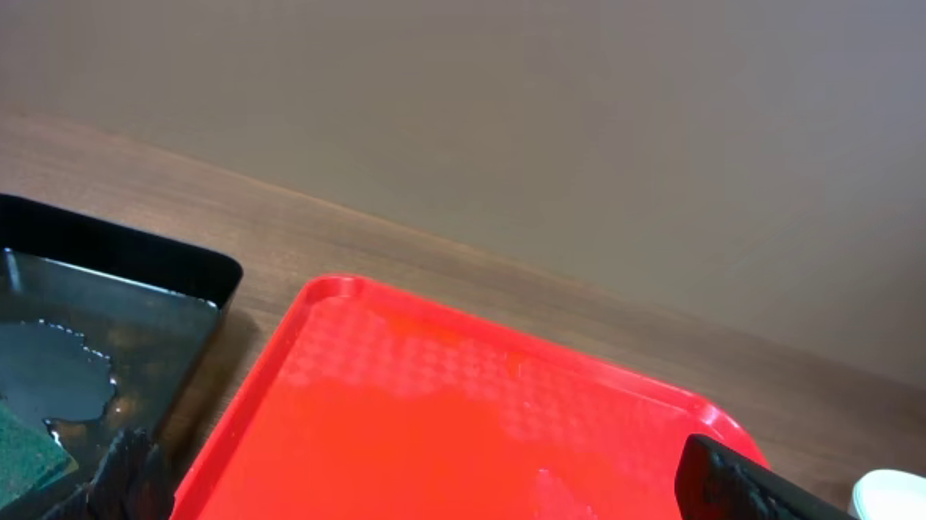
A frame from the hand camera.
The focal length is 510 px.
<question>Is the black tray seen at [33, 266] located on the left relative to the gripper in this image? Answer yes or no.</question>
<answer>yes</answer>
<question>How far ahead along the tool axis is the black tray seen at [33, 266] from the TCP? Roughly is fine.</question>
<answer>around 25 cm</answer>
<question>Quick sanity check: is the red tray seen at [431, 440] closer than 10 cm to the end effector tips? Answer yes or no.</question>
<answer>no</answer>
